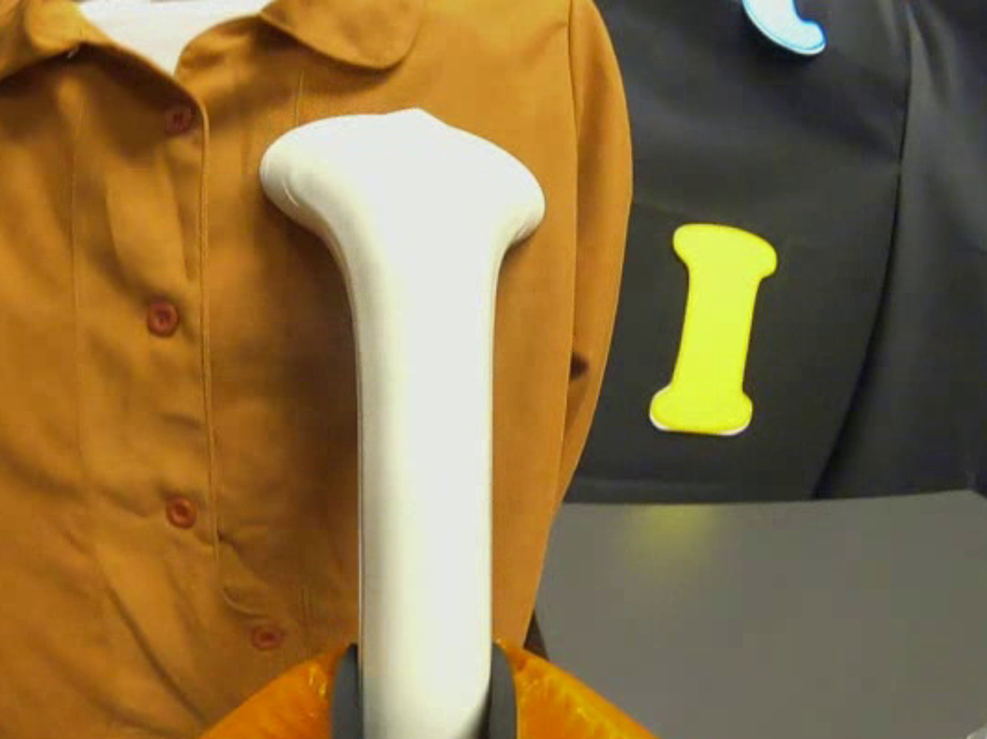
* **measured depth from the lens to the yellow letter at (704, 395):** 77 cm
